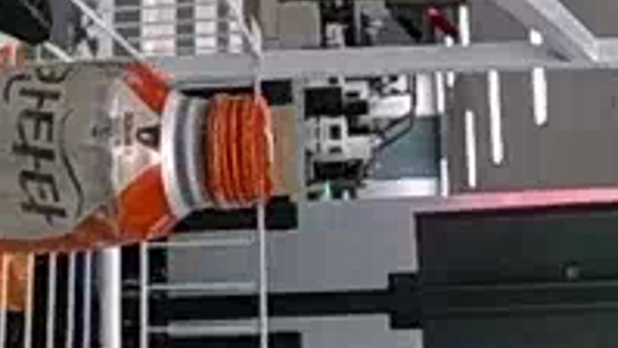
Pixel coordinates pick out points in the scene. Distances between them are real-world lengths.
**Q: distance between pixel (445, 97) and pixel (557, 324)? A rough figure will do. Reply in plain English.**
Best guess: 8.0m.

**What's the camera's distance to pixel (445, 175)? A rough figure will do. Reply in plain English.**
I'd estimate 9.1m.

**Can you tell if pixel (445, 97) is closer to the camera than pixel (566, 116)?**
no

